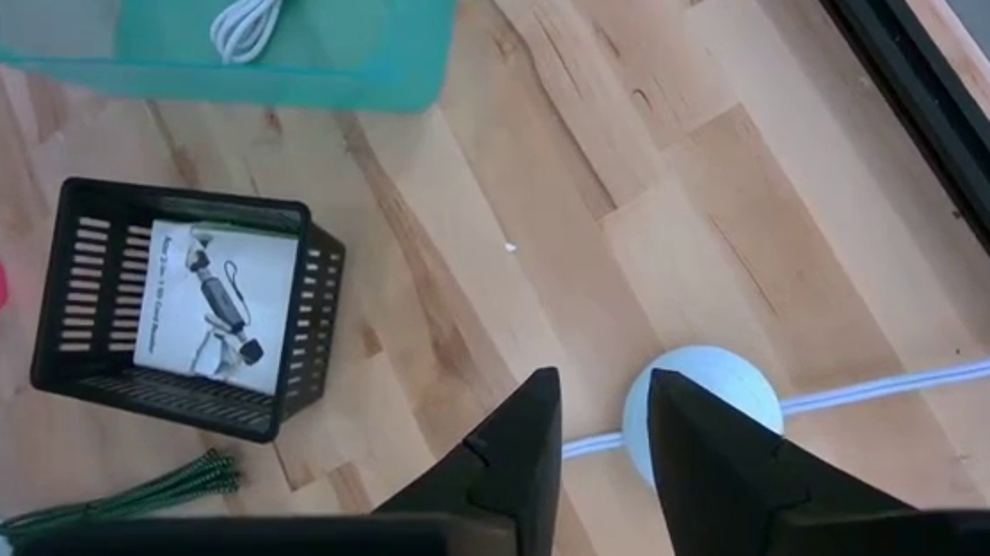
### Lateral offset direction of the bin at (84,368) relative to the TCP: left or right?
left

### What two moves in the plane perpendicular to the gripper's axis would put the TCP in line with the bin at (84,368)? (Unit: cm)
left by 27.0 centimetres, then down by 8.8 centimetres

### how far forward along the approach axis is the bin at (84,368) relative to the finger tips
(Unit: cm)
18.3 centimetres

